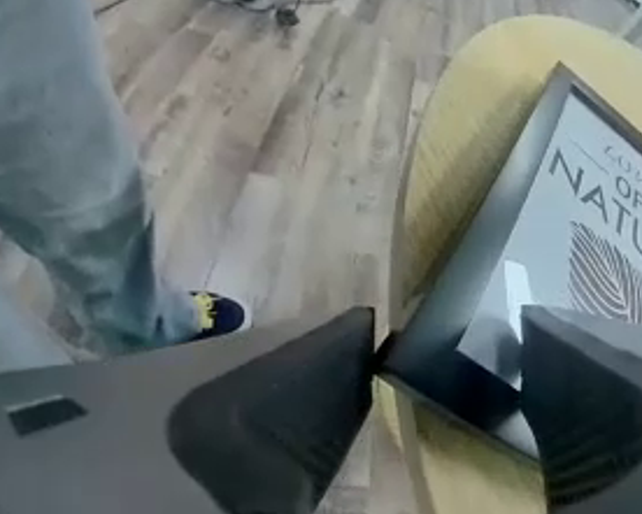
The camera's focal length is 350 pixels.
**Estimate how far the spot at pixel (612, 1) lies from the spot at pixel (480, 22) in the physical scene. Reply in plain English.**
Around 2842mm, point to point.

**So how far away from us is the spot at pixel (415, 124) in this picture? Reply in plain English.**
That's 1095mm.

**Is the spot at pixel (612, 1) farther from the camera than the spot at pixel (480, 22), or is it the other way around? Reply in plain English.**
The spot at pixel (612, 1) is further away.

**Please tell me the depth of the spot at pixel (222, 173) as seen from the camera. Reply in plain English.**
I'd say 935mm.

**I'd like the distance from the camera to the spot at pixel (250, 250). Reply in plain English.**
889mm.

**is the spot at pixel (247, 70) behind the spot at pixel (250, 254) depth-wise**
yes

